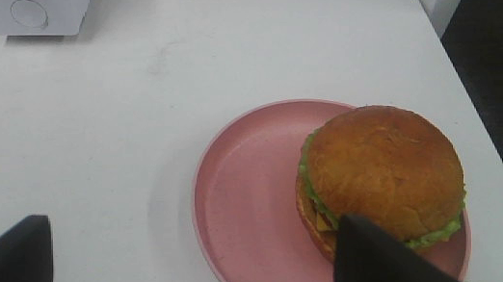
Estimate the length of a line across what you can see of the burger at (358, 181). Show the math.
Real span ≈ 10.8 cm
Opposite edges: (296, 188), (462, 172)
Span in pixels = √((462 − 296)² + (188 − 172)²) = 167 px
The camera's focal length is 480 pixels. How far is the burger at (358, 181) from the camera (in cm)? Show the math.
Depth = focal length × real span / span in pixels = 480 × 10.8 / 167 = 31.0 cm
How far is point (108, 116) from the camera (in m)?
0.46
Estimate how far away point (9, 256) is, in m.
0.09
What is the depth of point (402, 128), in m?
0.31
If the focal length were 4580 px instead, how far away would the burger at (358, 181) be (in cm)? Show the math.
Depth = focal length × real span / span in pixels = 4580 × 10.8 / 167 = 296.2 cm
